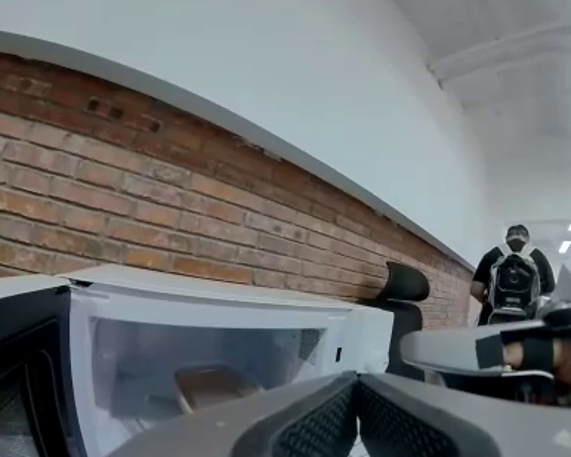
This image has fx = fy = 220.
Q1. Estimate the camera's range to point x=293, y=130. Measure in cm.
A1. Estimated at 68.6 cm.

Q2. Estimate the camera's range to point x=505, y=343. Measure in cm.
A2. Estimated at 7.8 cm.

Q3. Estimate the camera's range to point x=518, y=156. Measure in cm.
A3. Estimated at 183.5 cm.

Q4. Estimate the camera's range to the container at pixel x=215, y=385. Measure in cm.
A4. Estimated at 29.9 cm.

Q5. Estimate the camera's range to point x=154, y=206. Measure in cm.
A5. Estimated at 60.8 cm.

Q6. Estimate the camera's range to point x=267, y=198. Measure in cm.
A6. Estimated at 78.0 cm.

